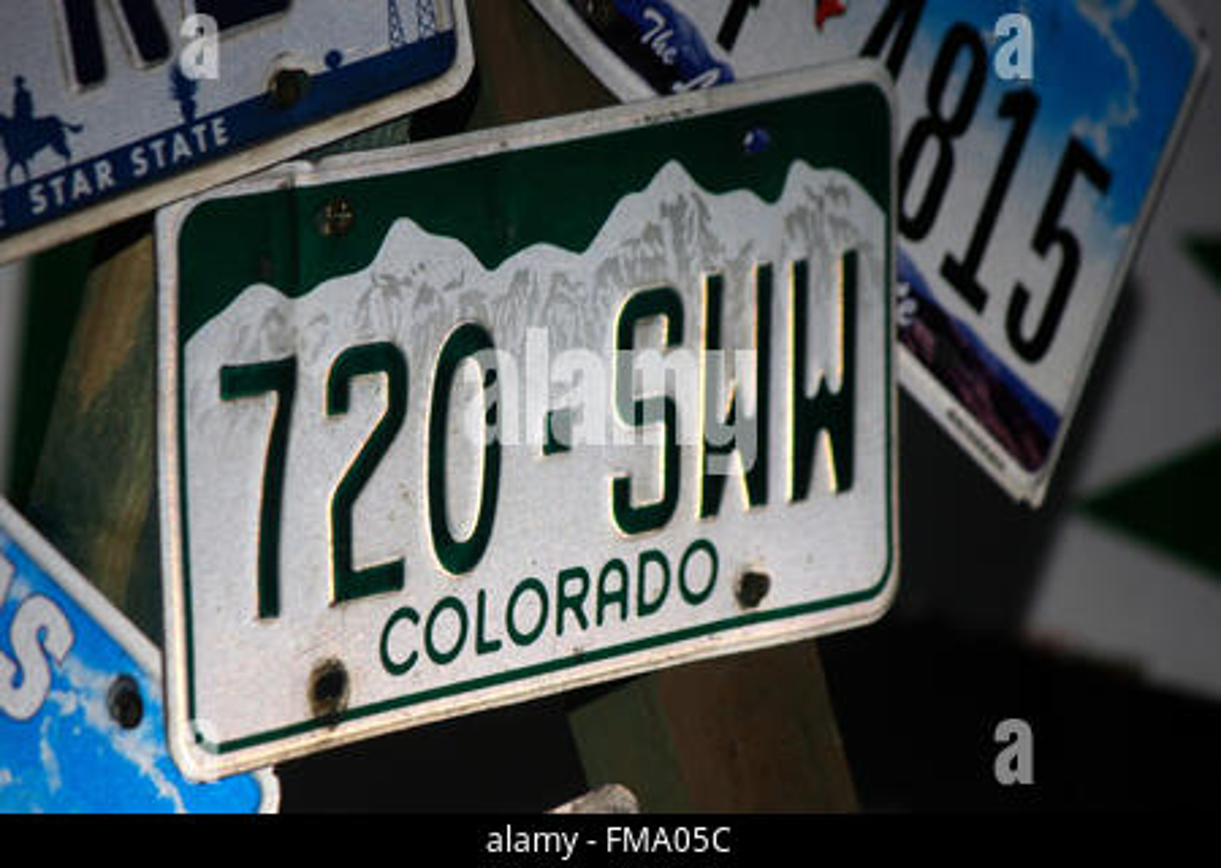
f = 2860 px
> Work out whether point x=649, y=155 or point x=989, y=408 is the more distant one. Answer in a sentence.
Point x=989, y=408 is more distant.
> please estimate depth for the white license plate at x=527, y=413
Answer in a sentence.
It's roughly 30.9 inches from the lens.
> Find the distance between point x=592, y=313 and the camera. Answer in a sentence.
Point x=592, y=313 sits about 31.4 inches away.
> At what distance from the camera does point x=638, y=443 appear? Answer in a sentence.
Its depth is about 31.8 inches.
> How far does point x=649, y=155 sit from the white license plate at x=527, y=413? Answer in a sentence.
It's about 3.3 inches.
